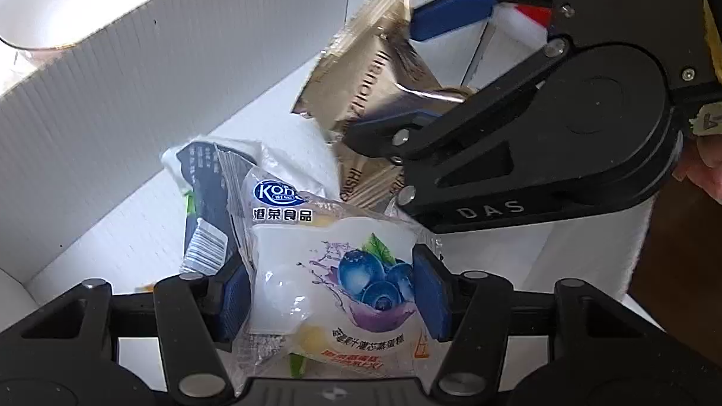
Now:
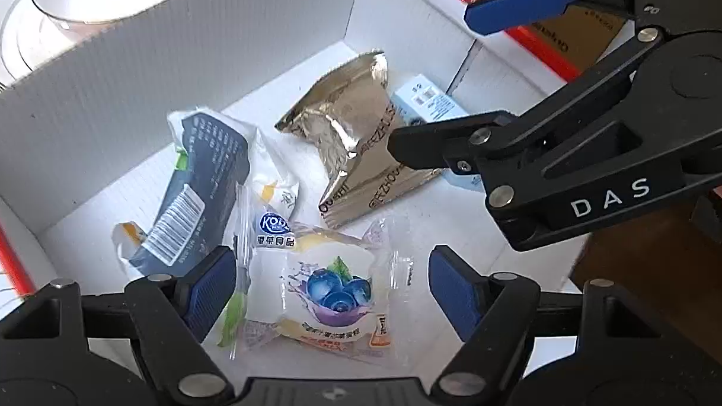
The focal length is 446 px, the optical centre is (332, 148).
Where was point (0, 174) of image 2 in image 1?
out of view
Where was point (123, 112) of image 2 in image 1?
[97, 143]
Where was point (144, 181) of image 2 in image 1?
[133, 216]
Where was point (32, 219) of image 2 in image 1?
[15, 268]
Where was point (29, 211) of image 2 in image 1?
[10, 260]
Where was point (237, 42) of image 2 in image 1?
[219, 52]
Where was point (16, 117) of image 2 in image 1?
out of view
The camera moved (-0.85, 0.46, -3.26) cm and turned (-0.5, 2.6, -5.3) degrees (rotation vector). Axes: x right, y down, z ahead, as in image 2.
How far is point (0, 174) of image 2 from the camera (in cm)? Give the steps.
Match in image 1: out of view, so can't triangulate
Depth by eye ≈ 17.1 cm
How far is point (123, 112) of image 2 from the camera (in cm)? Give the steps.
Match in image 1: (97, 143)
Lens distortion: too large to triangulate
Depth by eye ≈ 22.0 cm
